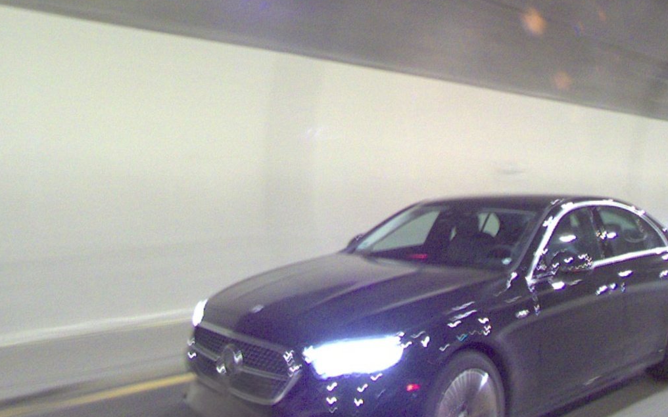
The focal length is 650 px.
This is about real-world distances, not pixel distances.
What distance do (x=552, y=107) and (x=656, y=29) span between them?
2.95 m

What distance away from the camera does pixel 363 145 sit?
9122 millimetres

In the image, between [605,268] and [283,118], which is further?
[283,118]

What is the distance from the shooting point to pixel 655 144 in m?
15.4

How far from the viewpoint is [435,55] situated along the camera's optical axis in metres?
9.55

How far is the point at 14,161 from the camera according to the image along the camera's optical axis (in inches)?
238

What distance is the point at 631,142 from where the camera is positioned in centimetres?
1453

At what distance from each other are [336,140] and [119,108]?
3067 mm

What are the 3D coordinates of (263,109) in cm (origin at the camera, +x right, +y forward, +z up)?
(-88, 790, 116)

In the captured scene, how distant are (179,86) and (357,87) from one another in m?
2.67

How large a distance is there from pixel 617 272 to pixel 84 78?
16.7 ft

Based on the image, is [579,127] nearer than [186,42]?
No

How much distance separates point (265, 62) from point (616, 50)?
8.01 metres

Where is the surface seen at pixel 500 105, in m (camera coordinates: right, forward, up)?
(2.77, 11.03, 1.68)

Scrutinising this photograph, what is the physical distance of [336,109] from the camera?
8.69 m

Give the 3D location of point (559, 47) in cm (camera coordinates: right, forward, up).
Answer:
(393, 1147, 272)

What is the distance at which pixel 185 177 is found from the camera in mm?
7260

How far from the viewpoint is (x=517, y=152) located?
38.2 feet

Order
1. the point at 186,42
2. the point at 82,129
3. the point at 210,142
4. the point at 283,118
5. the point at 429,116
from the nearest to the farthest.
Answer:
1. the point at 82,129
2. the point at 186,42
3. the point at 210,142
4. the point at 283,118
5. the point at 429,116

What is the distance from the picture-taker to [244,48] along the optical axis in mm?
7512

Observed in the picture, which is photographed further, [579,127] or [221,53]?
[579,127]

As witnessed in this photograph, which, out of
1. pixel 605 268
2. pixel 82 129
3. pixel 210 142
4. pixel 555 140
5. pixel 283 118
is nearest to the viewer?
pixel 605 268

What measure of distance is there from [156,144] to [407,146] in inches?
160
